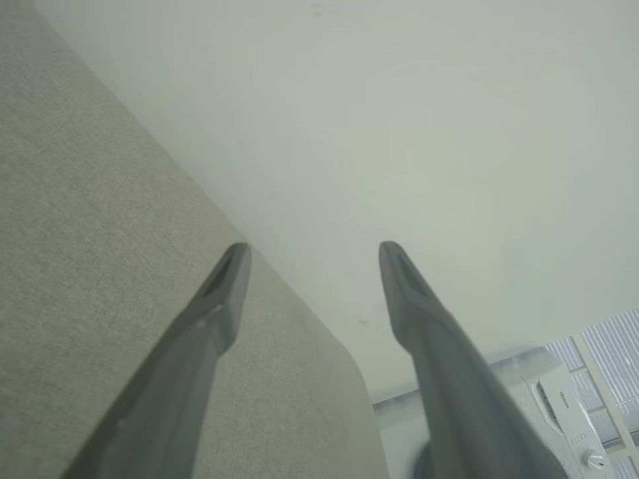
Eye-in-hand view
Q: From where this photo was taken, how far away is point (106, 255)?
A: approx. 23.4 centimetres
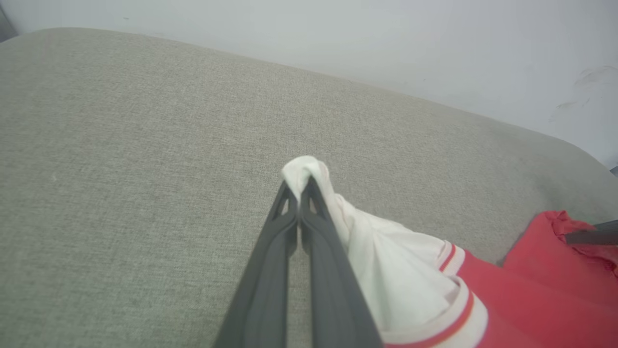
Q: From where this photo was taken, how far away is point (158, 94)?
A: approx. 23.4 centimetres
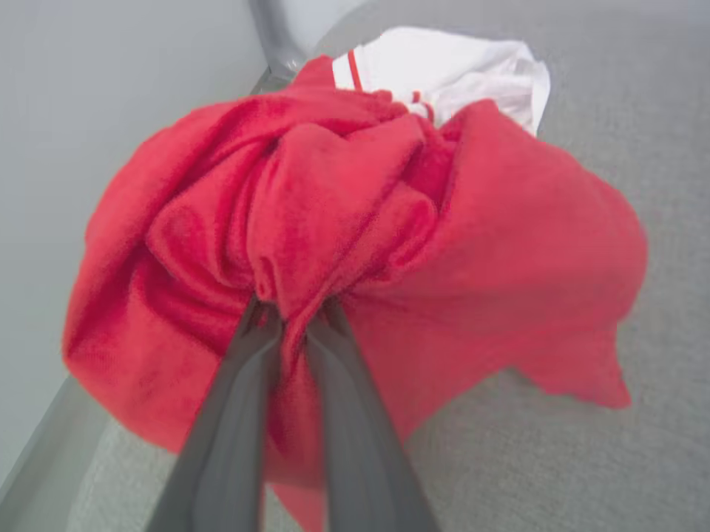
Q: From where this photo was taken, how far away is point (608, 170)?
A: approx. 22.1 centimetres
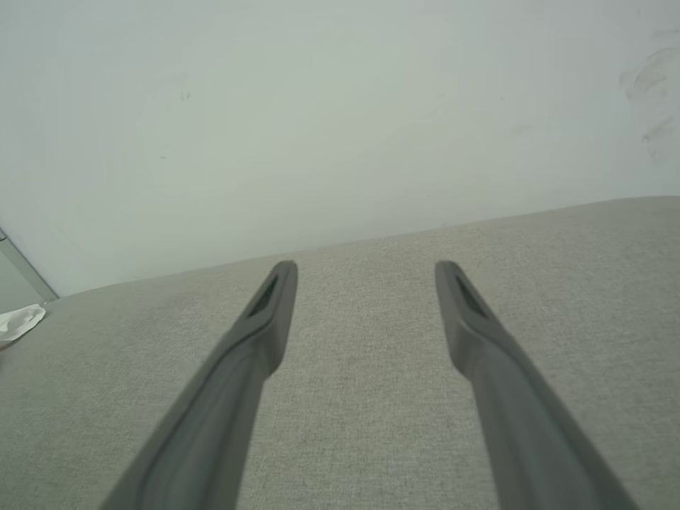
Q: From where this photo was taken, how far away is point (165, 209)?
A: approx. 74.1 centimetres
